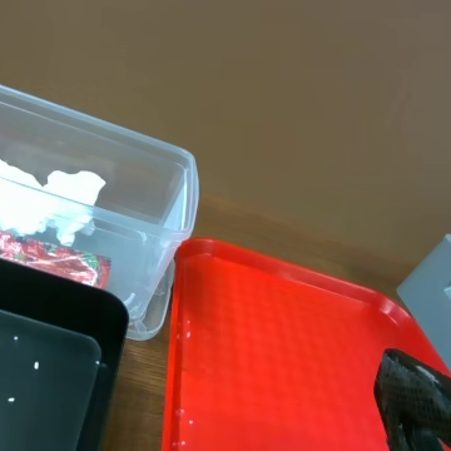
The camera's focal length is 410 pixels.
how much further does the gripper need to advance to be level with the red serving tray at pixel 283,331
A: 5.5 cm
B: 24.3 cm
C: 9.0 cm
D: 14.8 cm
Answer:
B: 24.3 cm
Along the approach axis only, how far from the fingertips to the red wrapper?
A: 20.2 cm
B: 10.1 cm
C: 5.0 cm
Answer:
A: 20.2 cm
Should the TCP slide left or right to align with the red wrapper?
A: left
B: right
Answer:
A: left
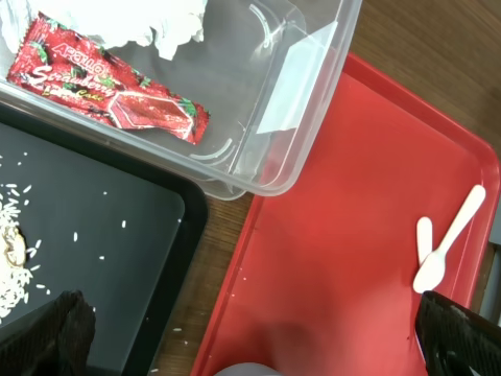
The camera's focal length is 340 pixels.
how much further does the gripper need to advance to be level with the red wrapper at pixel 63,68
A: 34.3 cm
B: 17.6 cm
C: 66.5 cm
Answer:
B: 17.6 cm
Along the approach axis only, how far from the fingertips to the spoon at pixel 429,276?
A: 10.0 cm
B: 21.6 cm
C: 31.7 cm
D: 14.7 cm
Answer:
B: 21.6 cm
Should the TCP slide left or right to align with the red wrapper?
A: right
B: left
Answer:
B: left
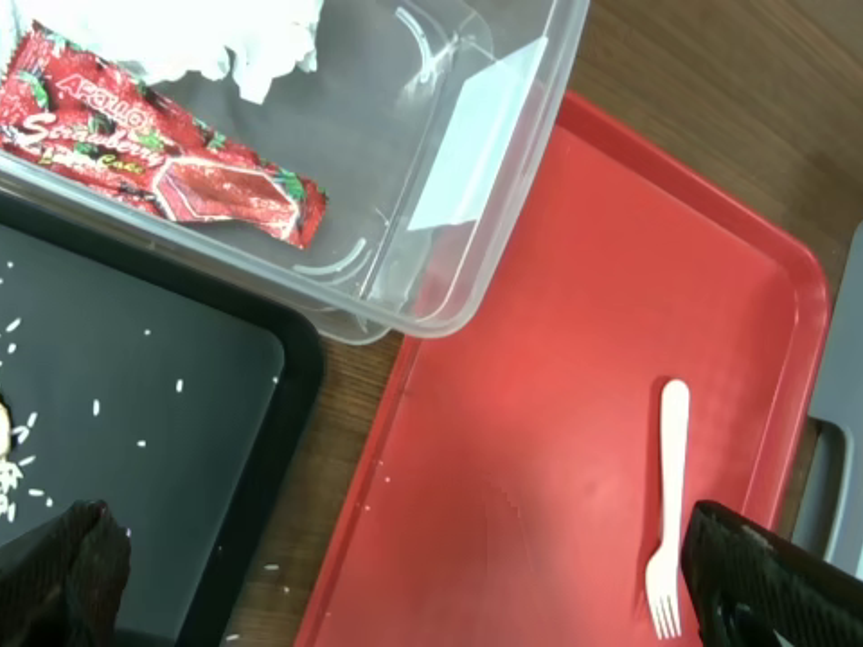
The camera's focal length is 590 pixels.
how much further does the gripper need to advance to be level with the red wrapper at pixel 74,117
A: 36.1 cm
B: 4.2 cm
C: 17.6 cm
D: 8.6 cm
Answer:
C: 17.6 cm
Along the approach axis only, how far from the fingertips to the black tray at pixel 90,290?
A: 15.7 cm
B: 29.6 cm
Answer:
A: 15.7 cm
Should the TCP slide left or right to align with the black tray at pixel 90,290?
A: left
B: right
Answer:
A: left
